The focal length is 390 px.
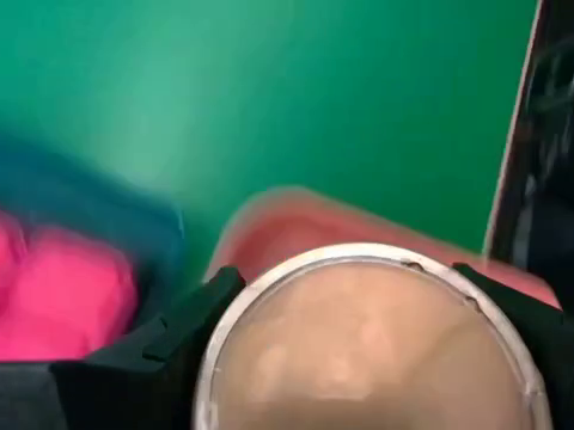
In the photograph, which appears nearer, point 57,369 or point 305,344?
point 57,369

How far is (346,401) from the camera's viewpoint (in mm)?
63

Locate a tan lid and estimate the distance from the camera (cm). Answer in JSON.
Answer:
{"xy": [371, 341], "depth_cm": 6.9}

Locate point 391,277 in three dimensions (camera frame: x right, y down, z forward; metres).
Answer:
(0.021, 0.013, 0.076)

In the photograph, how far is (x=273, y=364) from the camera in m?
0.07

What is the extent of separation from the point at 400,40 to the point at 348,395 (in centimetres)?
30.1

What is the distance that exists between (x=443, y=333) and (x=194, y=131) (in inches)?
9.49

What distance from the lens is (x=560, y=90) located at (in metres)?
0.28

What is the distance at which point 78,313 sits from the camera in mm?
182

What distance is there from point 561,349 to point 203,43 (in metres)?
0.28

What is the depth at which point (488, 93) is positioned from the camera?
30.7 centimetres

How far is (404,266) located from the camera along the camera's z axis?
0.253ft

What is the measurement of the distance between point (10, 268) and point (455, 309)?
0.628 feet

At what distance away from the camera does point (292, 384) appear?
0.07 metres

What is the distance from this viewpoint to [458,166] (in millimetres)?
300

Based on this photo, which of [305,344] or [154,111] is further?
[154,111]

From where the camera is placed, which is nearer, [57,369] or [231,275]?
[57,369]

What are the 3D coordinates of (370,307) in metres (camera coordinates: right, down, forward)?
(0.016, 0.018, 0.073)
